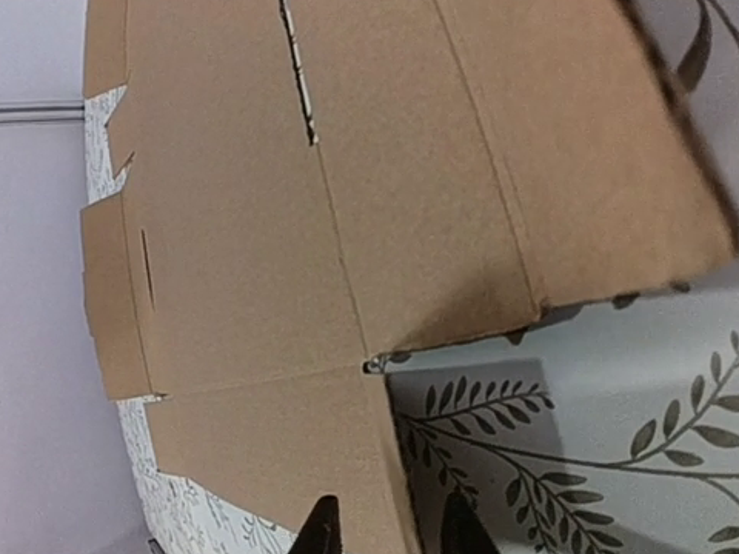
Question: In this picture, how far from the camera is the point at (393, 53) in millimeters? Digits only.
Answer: 107

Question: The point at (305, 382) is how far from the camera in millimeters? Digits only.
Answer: 160

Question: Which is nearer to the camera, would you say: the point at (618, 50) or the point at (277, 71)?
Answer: point at (618, 50)

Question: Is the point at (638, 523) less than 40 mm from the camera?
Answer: No

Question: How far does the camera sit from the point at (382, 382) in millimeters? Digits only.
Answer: 126

